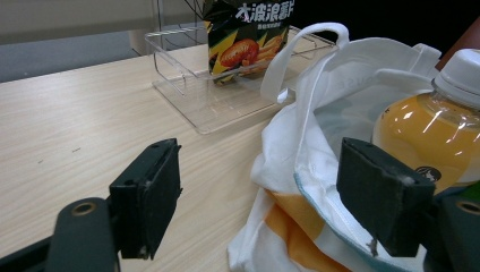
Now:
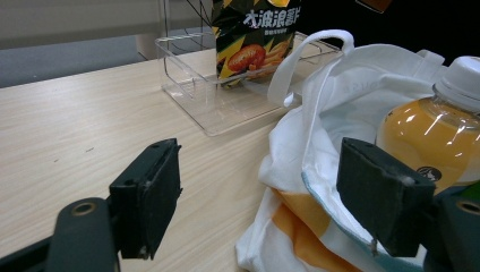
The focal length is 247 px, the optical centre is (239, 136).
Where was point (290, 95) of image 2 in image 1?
[284, 91]
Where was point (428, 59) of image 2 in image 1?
[425, 53]
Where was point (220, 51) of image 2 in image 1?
[212, 46]
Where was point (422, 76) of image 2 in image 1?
[419, 71]
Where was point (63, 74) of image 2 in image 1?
[55, 71]
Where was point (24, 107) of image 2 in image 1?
[7, 105]
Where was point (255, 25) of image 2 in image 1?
[247, 19]
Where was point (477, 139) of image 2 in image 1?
[477, 137]
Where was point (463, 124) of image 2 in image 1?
[464, 121]
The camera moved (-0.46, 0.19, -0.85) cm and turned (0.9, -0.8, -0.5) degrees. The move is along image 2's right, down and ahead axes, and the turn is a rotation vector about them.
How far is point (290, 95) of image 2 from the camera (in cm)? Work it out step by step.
Same point in image 1: (284, 91)
Lens distortion: small
Corrected for the turn = (284, 91) rotated by (-0.9, 0.8, 0.5) degrees = (288, 95)
Disparity in x = 288 - 290 = -2 px, too small to triangulate
Depth ≈ 29.0 cm
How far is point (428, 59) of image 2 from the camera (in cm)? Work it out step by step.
Same point in image 1: (425, 53)
Lens distortion: small
Corrected for the turn = (425, 53) rotated by (-0.9, 0.8, 0.5) degrees = (430, 58)
Disparity in x = 430 - 428 = 2 px, too small to triangulate
Depth ≈ 29.5 cm
